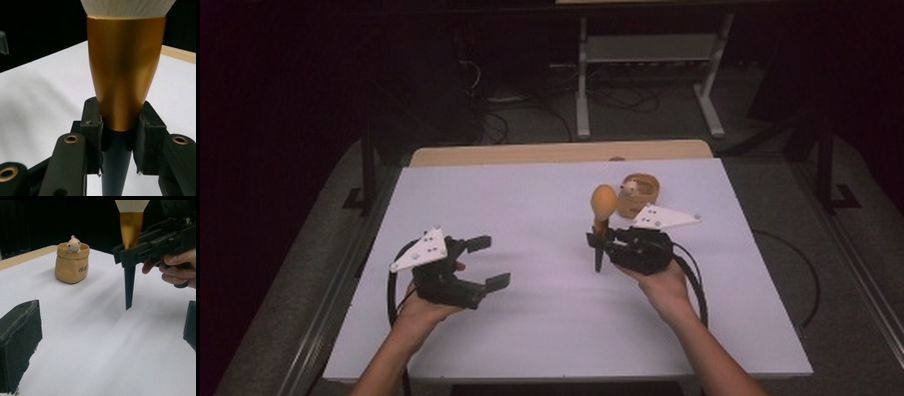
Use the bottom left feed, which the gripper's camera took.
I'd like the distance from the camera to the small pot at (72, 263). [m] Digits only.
0.390
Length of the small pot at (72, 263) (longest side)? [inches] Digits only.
4.1
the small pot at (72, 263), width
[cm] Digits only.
7.0
